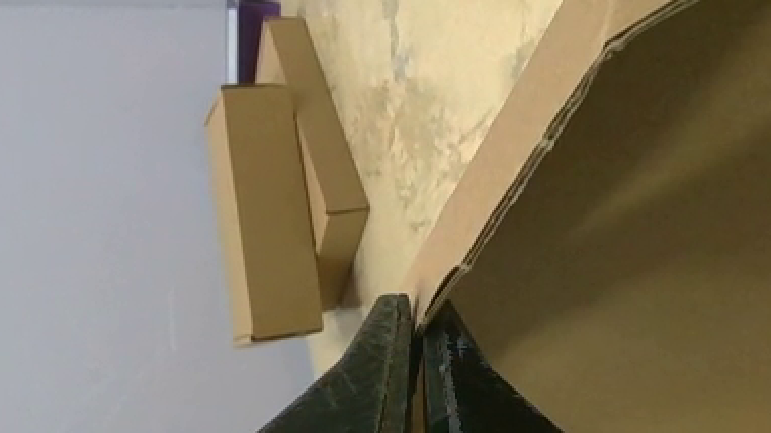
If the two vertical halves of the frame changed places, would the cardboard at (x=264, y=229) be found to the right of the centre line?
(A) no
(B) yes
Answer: B
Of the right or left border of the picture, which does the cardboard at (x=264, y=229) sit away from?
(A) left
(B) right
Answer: B
